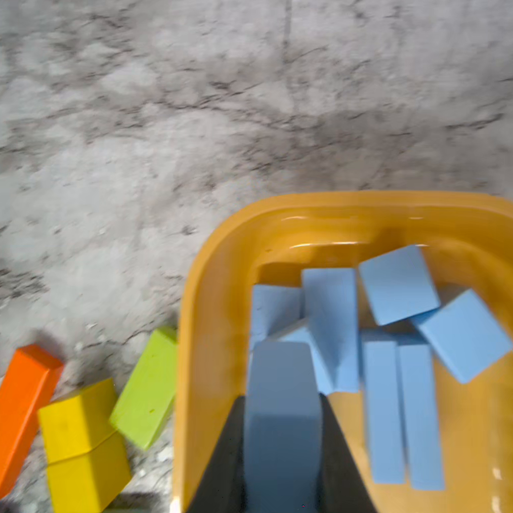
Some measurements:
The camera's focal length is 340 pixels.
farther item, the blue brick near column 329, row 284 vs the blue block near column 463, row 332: the blue brick
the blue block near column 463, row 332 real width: 3.1 centimetres
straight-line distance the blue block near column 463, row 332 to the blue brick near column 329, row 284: 6.7 centimetres
